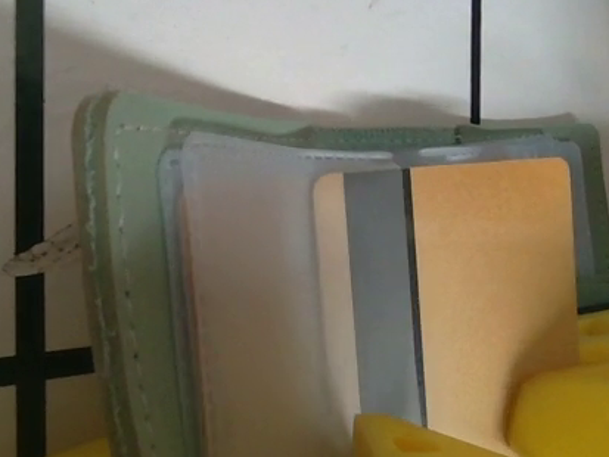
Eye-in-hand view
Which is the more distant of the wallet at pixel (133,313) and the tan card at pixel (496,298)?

the tan card

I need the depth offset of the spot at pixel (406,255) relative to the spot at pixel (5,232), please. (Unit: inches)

0.9 in

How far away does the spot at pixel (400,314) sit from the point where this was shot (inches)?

3.9 in

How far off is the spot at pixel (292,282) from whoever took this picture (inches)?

3.3 in

